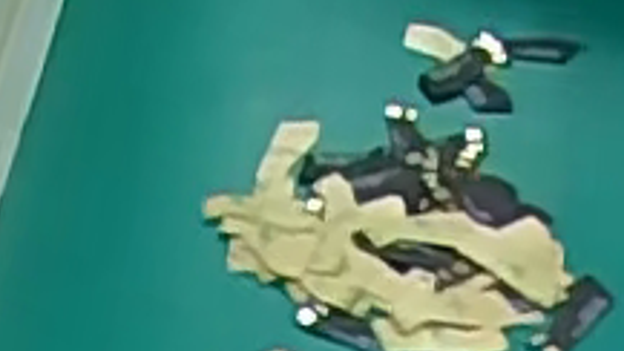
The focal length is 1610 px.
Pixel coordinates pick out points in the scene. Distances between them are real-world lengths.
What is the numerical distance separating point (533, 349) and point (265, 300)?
0.080 metres

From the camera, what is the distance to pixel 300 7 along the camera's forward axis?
0.609 meters

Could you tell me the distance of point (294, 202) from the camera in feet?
1.675

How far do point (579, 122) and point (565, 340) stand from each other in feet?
0.291

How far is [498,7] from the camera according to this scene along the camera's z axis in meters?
0.585

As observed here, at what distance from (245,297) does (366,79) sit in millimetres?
110

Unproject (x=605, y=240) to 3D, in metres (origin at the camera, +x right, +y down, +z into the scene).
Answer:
(0.099, 0.022, 0.558)

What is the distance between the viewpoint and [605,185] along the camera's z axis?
0.544 metres

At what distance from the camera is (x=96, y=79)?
1.904ft

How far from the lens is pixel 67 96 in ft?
1.864

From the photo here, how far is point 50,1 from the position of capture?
23.36 inches

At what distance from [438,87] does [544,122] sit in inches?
1.60

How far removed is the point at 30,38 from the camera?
0.572m

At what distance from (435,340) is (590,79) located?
12.7 cm

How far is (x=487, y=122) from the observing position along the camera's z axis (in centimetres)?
54.8

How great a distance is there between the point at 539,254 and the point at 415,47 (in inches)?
4.24

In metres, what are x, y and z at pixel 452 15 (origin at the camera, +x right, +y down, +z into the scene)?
(0.050, -0.056, 0.583)

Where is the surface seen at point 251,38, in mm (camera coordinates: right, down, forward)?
(-23, -51, 603)
